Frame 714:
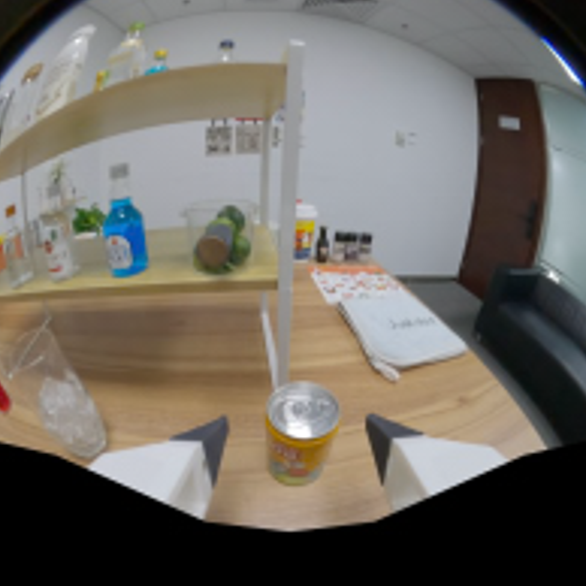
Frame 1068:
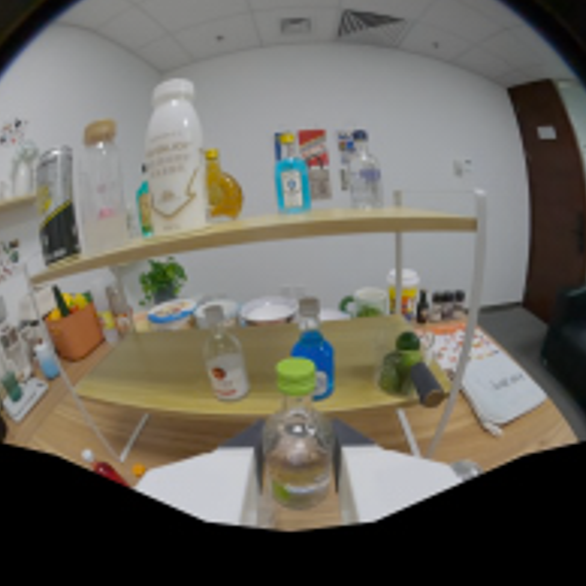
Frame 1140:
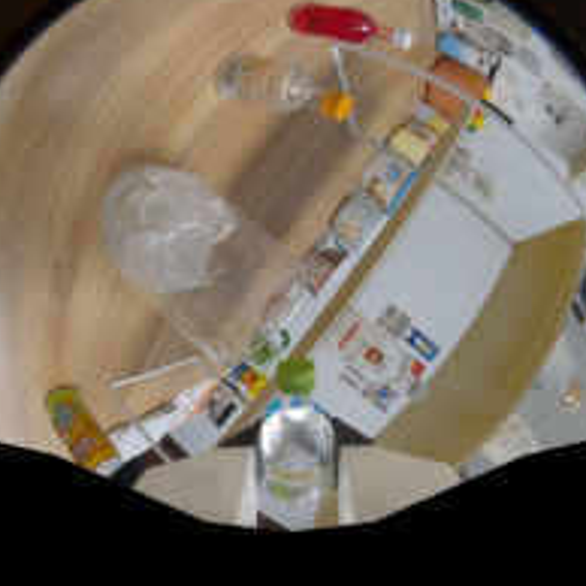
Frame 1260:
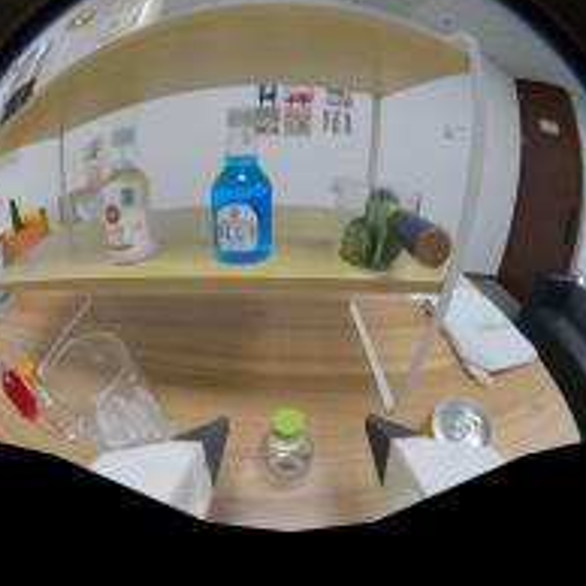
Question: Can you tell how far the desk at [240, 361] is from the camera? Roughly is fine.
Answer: about 31 centimeters

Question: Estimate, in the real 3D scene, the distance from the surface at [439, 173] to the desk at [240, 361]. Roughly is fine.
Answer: about 223 centimeters

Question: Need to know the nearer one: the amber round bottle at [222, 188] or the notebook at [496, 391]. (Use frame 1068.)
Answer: the amber round bottle

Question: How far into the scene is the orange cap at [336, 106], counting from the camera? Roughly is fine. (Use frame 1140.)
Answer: about 12 centimeters

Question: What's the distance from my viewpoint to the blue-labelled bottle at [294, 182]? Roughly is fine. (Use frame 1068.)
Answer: about 27 centimeters

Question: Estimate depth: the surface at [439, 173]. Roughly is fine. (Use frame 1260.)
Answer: about 178 centimeters

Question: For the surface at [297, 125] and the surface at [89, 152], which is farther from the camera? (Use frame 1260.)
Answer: the surface at [297, 125]

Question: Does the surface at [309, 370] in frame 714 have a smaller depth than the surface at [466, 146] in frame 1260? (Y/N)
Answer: Y

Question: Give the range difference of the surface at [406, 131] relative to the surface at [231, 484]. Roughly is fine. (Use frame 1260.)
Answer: about 144 centimeters

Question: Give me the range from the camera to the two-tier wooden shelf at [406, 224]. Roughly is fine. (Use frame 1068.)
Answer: about 17 centimeters

